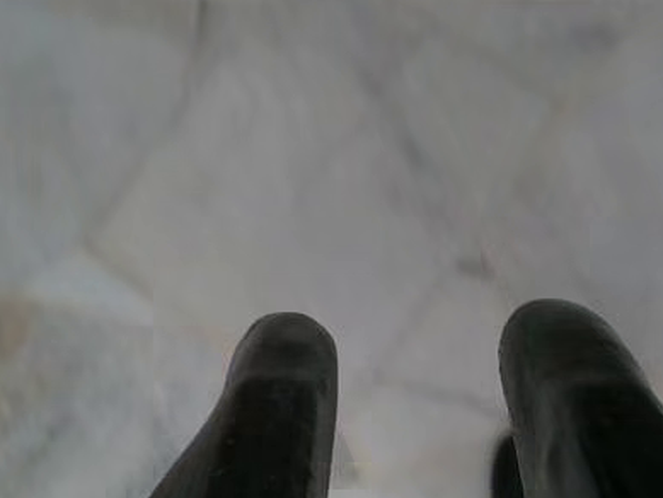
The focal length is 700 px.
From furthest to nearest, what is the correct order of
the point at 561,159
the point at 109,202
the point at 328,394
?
the point at 109,202, the point at 561,159, the point at 328,394

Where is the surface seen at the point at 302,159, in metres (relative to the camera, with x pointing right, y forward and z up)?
(-0.028, 0.691, 0.088)

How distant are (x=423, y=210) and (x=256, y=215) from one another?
16.4 cm

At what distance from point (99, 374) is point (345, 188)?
30.7cm

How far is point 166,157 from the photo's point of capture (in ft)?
2.369

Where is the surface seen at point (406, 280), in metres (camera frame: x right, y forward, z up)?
(0.072, 0.657, -0.030)

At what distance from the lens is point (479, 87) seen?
67.4 centimetres

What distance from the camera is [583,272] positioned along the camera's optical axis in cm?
63.3

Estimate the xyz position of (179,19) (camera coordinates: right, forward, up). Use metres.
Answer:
(-0.159, 0.759, 0.242)

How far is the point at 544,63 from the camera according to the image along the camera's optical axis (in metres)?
0.668

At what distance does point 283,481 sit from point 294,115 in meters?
0.658

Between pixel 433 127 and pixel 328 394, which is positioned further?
pixel 433 127

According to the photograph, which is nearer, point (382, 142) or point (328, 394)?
point (328, 394)

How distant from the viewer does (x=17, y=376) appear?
2.331 feet

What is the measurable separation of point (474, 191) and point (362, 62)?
17.2cm

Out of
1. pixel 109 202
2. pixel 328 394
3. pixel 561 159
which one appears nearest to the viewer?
pixel 328 394

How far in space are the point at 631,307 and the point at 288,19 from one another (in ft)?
1.448

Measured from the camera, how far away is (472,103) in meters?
0.673

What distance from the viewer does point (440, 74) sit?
682 mm

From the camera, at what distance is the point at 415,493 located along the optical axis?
24.80 inches

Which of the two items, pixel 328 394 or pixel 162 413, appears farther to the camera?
pixel 162 413

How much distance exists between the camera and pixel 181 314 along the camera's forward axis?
69.1 centimetres

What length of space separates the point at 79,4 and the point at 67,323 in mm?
369
